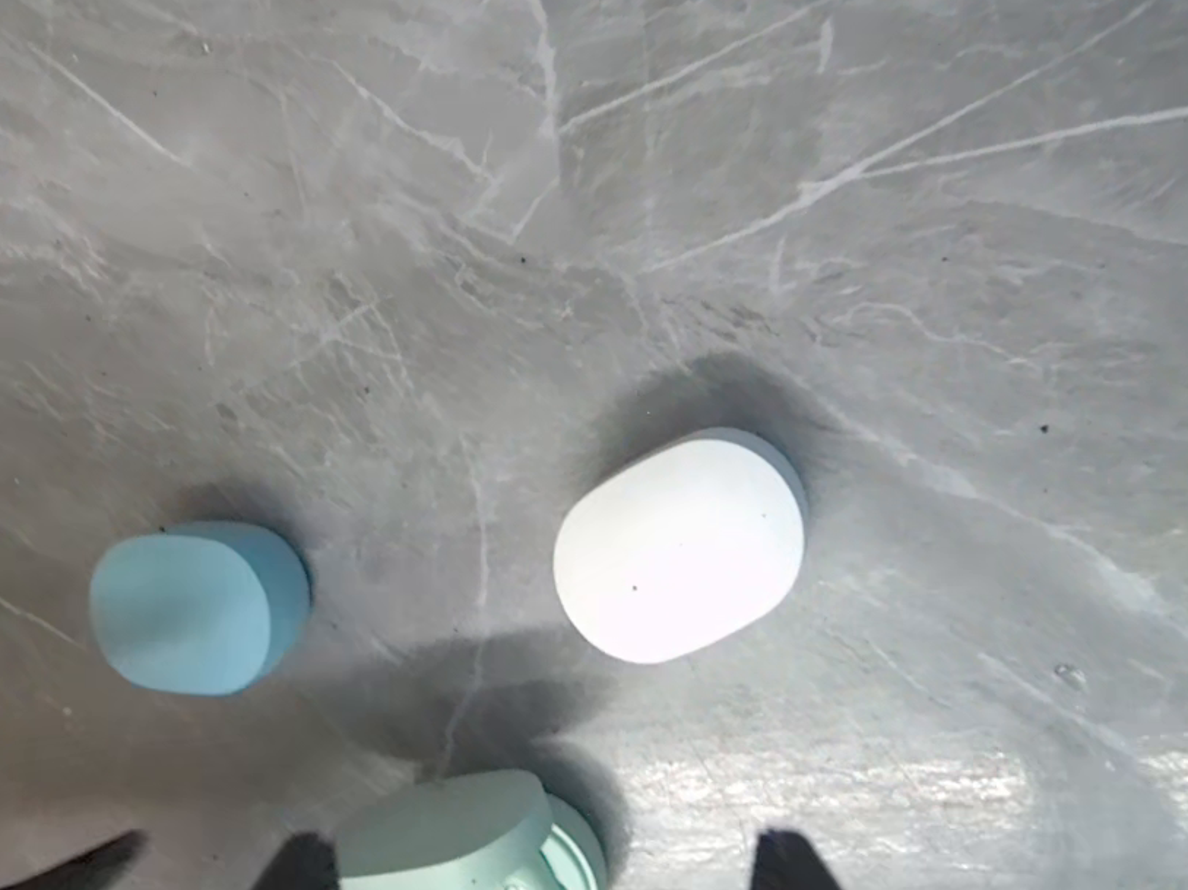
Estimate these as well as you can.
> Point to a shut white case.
x=675, y=551
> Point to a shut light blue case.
x=198, y=602
